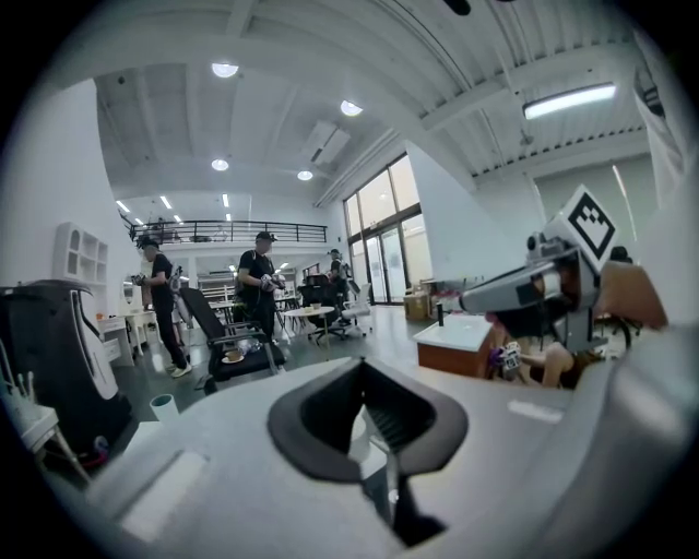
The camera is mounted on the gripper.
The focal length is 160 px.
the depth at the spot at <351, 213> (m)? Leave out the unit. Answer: 5.761
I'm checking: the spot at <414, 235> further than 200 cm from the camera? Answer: Yes.
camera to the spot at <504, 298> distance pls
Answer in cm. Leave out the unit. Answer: 12.4
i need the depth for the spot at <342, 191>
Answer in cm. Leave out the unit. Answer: 546.7
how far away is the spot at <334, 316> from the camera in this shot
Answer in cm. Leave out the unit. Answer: 238.9
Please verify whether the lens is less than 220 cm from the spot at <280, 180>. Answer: No.
